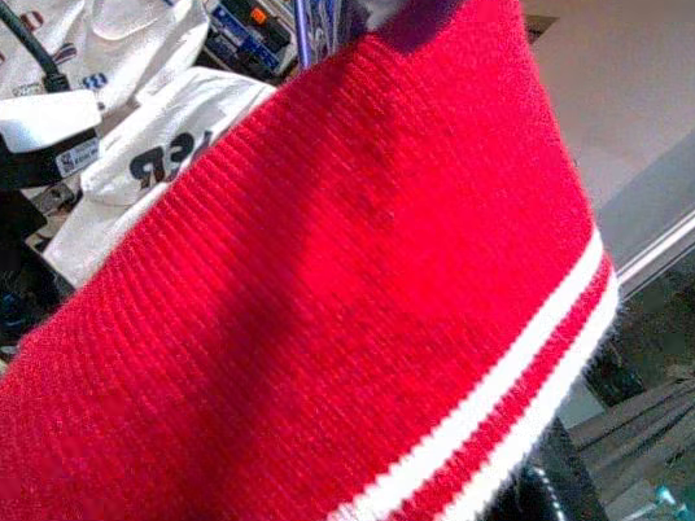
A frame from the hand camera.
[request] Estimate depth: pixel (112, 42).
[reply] Estimated at 36.6 inches.
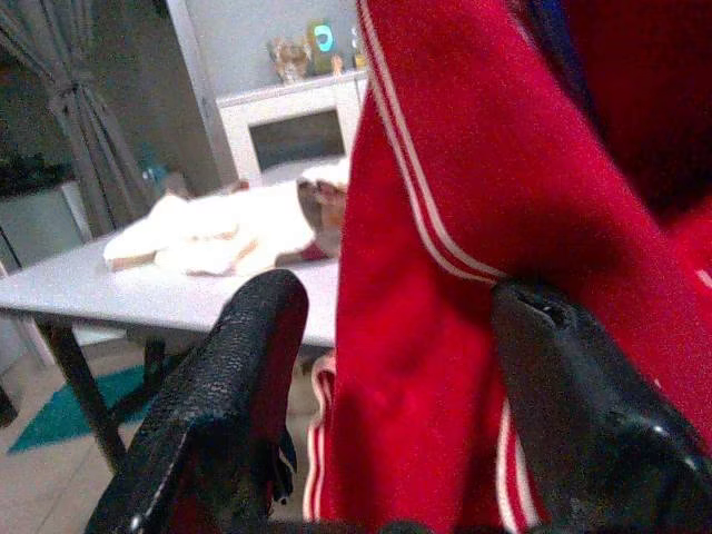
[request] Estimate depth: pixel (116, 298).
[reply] Estimated at 17.2 inches.
